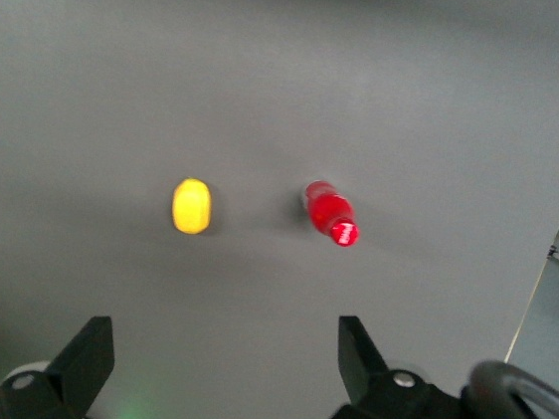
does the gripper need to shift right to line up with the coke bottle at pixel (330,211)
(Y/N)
Y.
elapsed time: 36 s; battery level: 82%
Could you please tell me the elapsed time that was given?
The elapsed time is 36 seconds.
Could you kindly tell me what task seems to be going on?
Possibly picking up small objects
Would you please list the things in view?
There is a yellow rounded object, a red bottle, a grey surface, black gripper fingers and a black cable.
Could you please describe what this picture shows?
A yellow rounded object and a small red bottle rest on a plain grey surface, with the black fingers of a gripper visible at the bottom edge.
